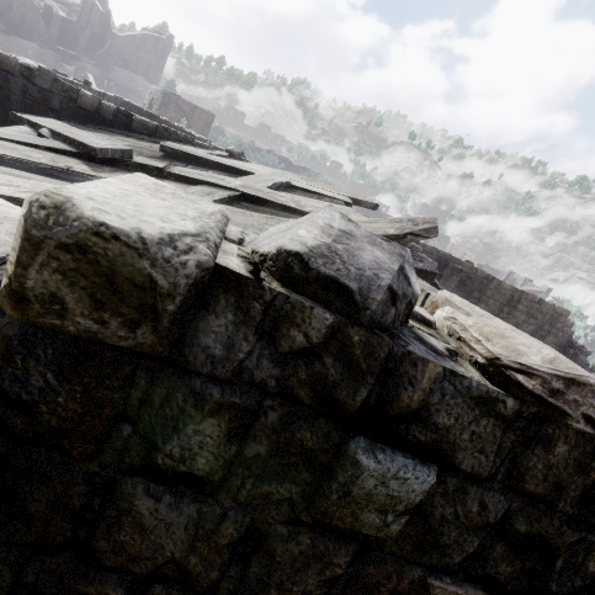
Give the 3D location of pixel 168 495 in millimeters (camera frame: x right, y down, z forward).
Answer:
(-439, 662, 1327)

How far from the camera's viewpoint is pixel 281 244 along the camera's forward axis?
3.82ft

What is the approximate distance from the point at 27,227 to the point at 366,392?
104 centimetres

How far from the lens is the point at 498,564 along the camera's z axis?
5.37 ft

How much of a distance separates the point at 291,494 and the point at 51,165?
6338 mm

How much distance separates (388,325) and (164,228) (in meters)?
0.80

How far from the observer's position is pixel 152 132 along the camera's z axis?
9675 mm

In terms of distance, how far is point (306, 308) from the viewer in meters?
1.14

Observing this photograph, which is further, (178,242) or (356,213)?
(356,213)

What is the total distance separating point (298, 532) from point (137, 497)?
577 mm

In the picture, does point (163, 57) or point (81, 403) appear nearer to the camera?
point (81, 403)

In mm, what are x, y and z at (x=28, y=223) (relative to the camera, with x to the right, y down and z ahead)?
(-629, -174, 866)

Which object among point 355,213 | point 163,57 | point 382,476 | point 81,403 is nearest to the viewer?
point 81,403

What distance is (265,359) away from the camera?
1.18 metres

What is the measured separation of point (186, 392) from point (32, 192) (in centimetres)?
414

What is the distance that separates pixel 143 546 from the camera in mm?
1397

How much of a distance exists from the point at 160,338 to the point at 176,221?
332 millimetres

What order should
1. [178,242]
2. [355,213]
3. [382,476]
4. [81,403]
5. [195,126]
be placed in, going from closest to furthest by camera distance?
[178,242]
[81,403]
[382,476]
[355,213]
[195,126]

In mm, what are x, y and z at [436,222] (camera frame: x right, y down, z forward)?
(2127, -1181, 6235)

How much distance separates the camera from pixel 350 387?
126cm

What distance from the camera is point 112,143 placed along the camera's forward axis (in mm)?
6731

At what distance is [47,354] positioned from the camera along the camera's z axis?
3.59ft
